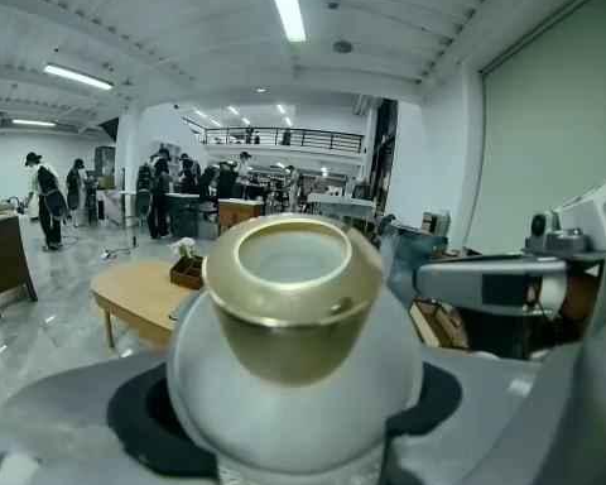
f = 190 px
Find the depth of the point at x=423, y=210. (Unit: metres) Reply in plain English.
The point at x=423, y=210 is at a depth of 2.144m.
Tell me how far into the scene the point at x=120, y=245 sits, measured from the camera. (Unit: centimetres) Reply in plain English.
The distance between the lens and the point at x=120, y=245 is 211.7cm.
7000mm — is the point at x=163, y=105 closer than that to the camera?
Yes
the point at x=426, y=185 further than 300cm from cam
No
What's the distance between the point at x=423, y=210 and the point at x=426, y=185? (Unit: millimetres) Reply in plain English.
The 3D distance between the point at x=423, y=210 and the point at x=426, y=185 comes to 320mm.
